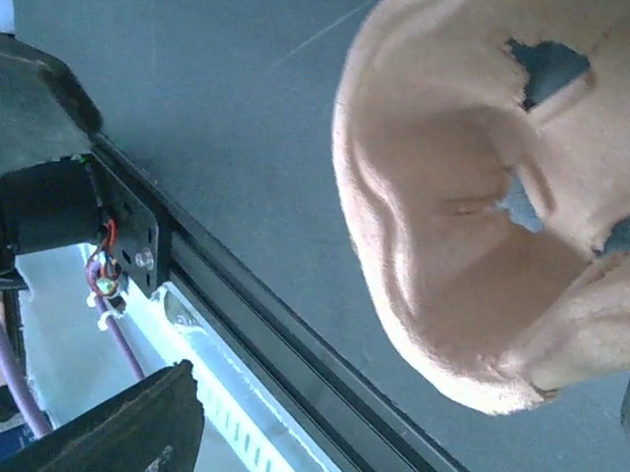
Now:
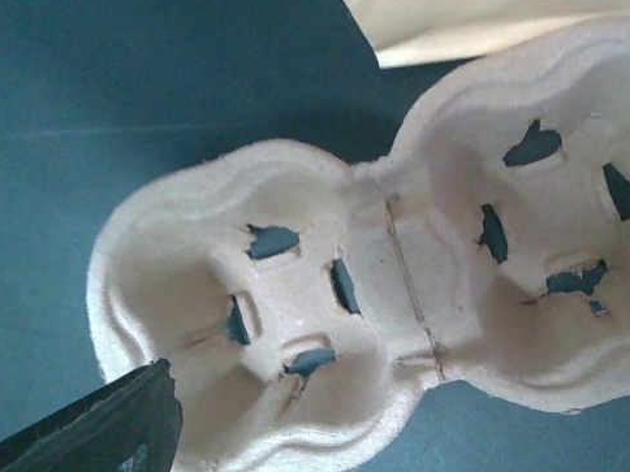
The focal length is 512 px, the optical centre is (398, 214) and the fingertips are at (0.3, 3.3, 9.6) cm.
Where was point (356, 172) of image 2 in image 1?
out of view
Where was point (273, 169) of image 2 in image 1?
out of view
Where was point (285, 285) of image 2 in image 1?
[579, 133]
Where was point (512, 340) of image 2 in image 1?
out of view
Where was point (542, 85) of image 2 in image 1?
out of view
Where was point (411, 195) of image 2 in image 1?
out of view
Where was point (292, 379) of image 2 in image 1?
[606, 259]
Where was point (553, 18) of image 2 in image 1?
out of view
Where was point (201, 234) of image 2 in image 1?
[448, 63]
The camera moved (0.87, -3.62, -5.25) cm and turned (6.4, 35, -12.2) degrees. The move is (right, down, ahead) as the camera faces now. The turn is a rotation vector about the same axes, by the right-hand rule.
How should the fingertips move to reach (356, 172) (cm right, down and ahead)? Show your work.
Same point in image 1: out of view, so can't triangulate
Depth by eye ≈ 15.7 cm
Right of the camera = (x - centre x) · depth / focal length = (356 - 398) · 15.7 / 512 = -1.3 cm
Down from the camera = (y - centre y) · depth / focal length = (172 - 214) · 15.7 / 512 = -1.3 cm
Offset = (right, down, depth) - fingertips = (-1.3, -1.3, 15.7) - (0.3, 3.3, 9.6) = (-1.6, -4.6, 6.1) cm
Between the fingers? no
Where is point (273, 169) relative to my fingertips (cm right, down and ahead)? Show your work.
Same point in image 1: out of view, so can't triangulate
Depth by eye ≈ 16.2 cm
Right of the camera = (x - centre x) · depth / focal length = (273 - 398) · 16.2 / 512 = -4.0 cm
Down from the camera = (y - centre y) · depth / focal length = (169 - 214) · 16.2 / 512 = -1.4 cm
Offset = (right, down, depth) - fingertips = (-4.0, -1.4, 16.2) - (0.3, 3.3, 9.6) = (-4.3, -4.7, 6.6) cm
Between the fingers? no
